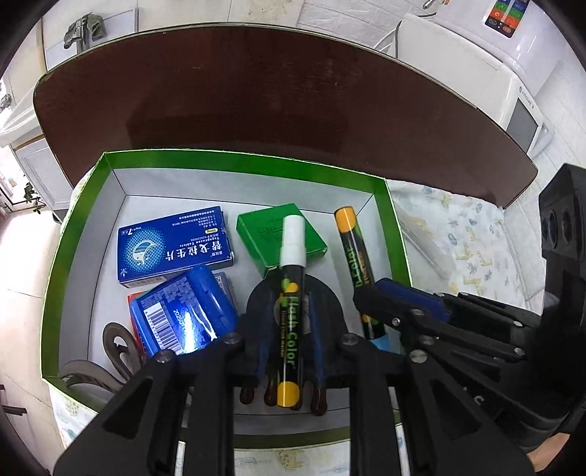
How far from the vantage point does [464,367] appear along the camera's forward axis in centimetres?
6.0

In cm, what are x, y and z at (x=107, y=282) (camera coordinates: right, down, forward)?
(-18.9, 4.3, 16.5)

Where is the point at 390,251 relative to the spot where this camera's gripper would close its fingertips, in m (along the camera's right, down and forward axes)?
(0.084, -0.024, 0.051)

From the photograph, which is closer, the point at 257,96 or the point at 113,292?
the point at 113,292

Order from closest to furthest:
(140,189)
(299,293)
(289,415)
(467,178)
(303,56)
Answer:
(299,293)
(289,415)
(303,56)
(140,189)
(467,178)

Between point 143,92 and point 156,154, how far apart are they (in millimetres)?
114

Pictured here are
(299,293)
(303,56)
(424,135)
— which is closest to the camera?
(299,293)

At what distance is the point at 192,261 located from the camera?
18.0cm

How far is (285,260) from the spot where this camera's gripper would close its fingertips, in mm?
23

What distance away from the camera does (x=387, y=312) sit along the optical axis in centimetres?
12.3

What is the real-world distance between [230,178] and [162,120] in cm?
14.4

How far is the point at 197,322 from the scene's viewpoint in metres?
0.13

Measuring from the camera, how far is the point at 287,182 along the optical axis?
22.0cm

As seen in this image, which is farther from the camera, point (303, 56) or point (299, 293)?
point (303, 56)

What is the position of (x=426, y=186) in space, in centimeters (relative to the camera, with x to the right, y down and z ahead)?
(22.0, -8.9, 32.0)

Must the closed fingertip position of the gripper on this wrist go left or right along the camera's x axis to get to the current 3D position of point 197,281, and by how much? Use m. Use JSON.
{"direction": "left", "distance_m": 0.066}

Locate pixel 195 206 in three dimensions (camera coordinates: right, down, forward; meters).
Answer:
(-0.109, -0.036, 0.228)

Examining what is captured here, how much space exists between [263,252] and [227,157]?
93 mm

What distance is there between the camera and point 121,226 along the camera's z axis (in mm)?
195

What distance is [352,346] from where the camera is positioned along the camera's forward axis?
3.01 inches

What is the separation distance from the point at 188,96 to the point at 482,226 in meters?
0.55

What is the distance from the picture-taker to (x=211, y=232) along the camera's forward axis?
19.7 centimetres

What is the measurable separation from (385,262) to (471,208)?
316mm

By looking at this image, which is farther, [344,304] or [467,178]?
[467,178]

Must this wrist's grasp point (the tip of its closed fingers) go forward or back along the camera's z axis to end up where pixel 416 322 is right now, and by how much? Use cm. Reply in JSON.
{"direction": "back", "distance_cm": 3.1}

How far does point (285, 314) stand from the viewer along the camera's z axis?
120mm

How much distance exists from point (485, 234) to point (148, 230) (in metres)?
0.55
